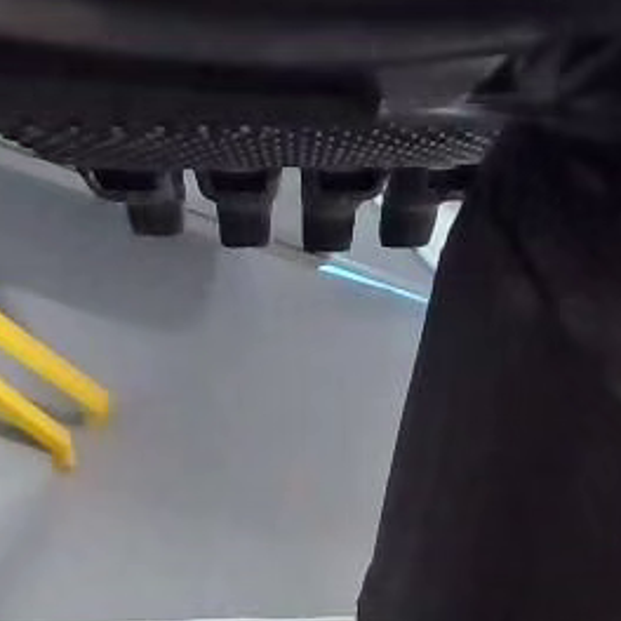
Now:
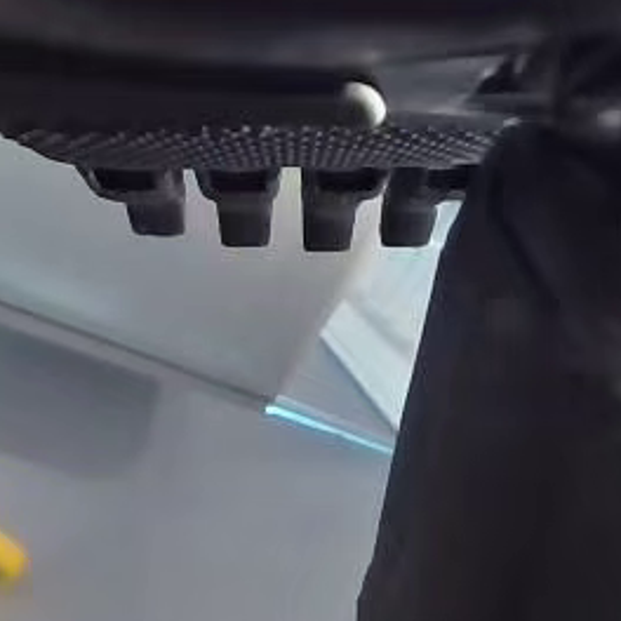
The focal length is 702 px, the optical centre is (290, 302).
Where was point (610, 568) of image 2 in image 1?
on the gripper
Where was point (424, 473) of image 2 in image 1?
on the gripper
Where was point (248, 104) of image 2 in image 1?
on the gripper
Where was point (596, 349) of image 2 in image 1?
on the gripper
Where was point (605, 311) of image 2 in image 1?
on the gripper
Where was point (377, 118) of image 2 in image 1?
on the gripper
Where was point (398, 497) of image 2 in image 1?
on the gripper
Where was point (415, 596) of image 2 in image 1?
on the gripper
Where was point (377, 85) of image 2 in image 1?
on the gripper
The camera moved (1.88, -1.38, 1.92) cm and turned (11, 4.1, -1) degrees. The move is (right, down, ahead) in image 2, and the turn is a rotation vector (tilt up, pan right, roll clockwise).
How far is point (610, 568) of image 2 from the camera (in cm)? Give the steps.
Same point in image 1: it moves with the camera, so can't triangulate
Depth by eye ≈ 5.4 cm
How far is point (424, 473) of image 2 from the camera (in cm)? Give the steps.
Same point in image 1: it moves with the camera, so can't triangulate
Depth by eye ≈ 6.6 cm
